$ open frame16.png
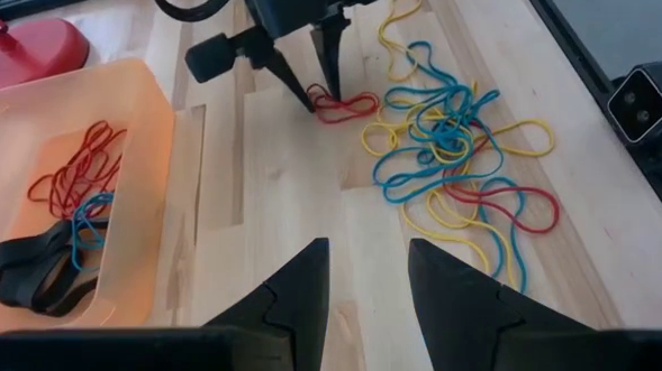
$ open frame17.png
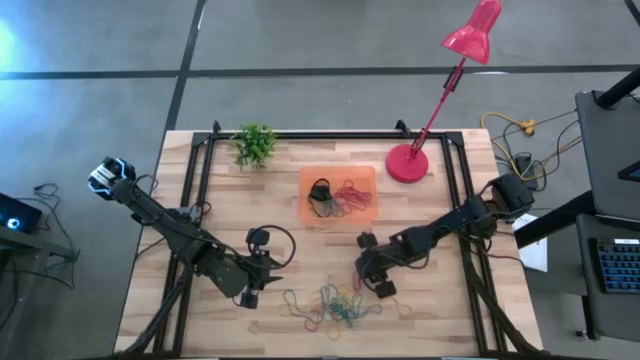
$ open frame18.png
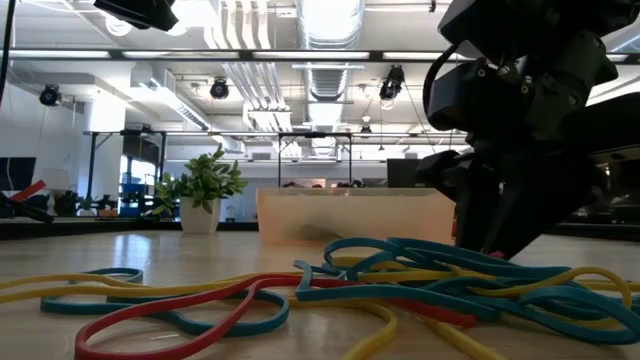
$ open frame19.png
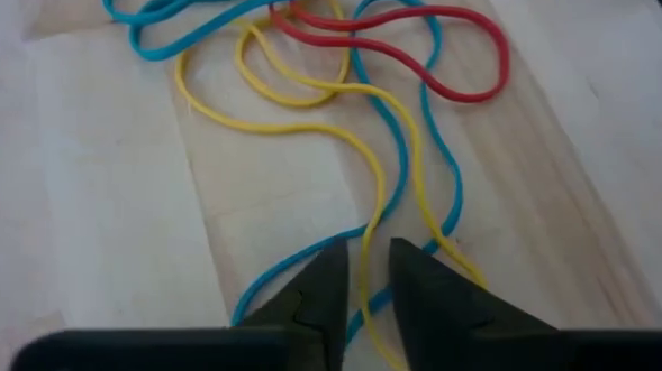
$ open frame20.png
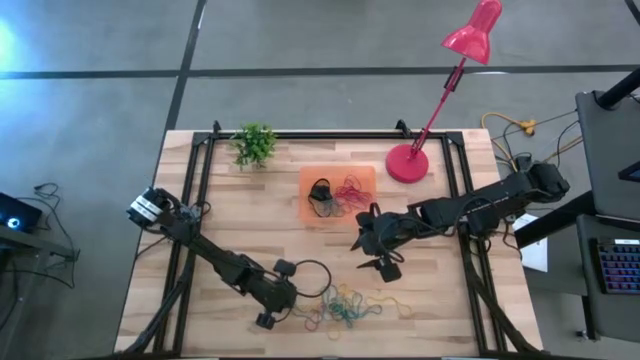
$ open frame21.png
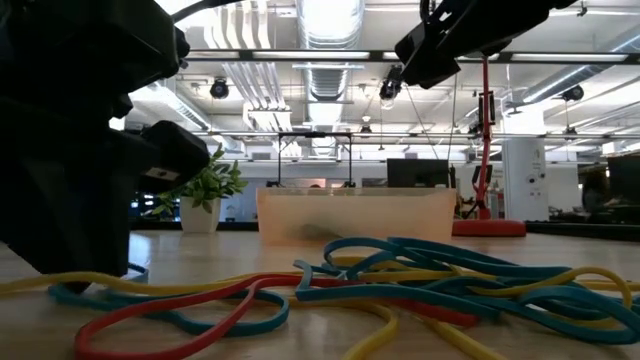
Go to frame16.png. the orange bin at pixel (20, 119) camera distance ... 39.7 cm
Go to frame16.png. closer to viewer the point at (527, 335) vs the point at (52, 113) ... The point at (527, 335)
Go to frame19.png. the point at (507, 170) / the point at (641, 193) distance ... 4.4 cm
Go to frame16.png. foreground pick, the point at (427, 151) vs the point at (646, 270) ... The point at (646, 270)
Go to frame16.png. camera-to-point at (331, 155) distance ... 33.1 cm
